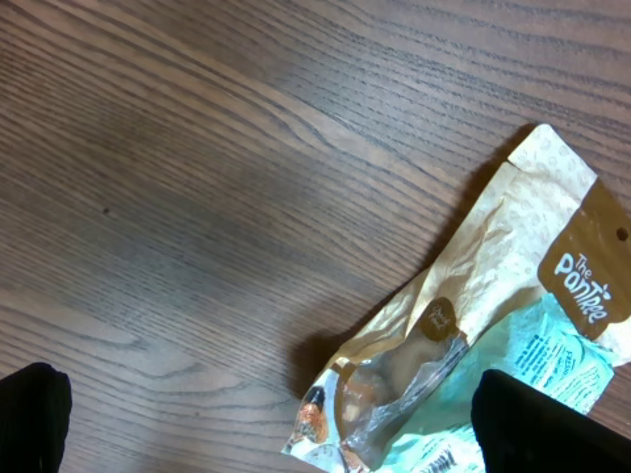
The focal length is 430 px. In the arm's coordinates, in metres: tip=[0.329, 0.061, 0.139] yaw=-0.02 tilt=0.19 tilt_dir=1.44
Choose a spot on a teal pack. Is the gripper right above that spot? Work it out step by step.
Teal pack: pixel (533, 347)
Spot straight below the gripper: (259, 229)
Offset right in the picture ~ 0.129 m
Offset up in the picture ~ -0.042 m
Picture right, in the arm's axes = (cos(yaw), sin(yaw)) = (cos(-0.02), sin(-0.02)) = (1.000, -0.020)
Picture up, in the arm's axes = (-sin(yaw), cos(yaw)) = (0.020, 1.000)
Move = offset right * picture right + offset up * picture up = 0.129 * (1.000, -0.020) + (-0.042) * (0.020, 1.000) = (0.128, -0.045) m
Goal = tip + move = (0.329, 0.061) + (0.128, -0.045) = (0.457, 0.016) m
Distance to move = sqrt(0.128**2 + (-0.045)**2) = 0.136 m
Lined up (within 0.02 m)? 0.136 >= 0.02, so no
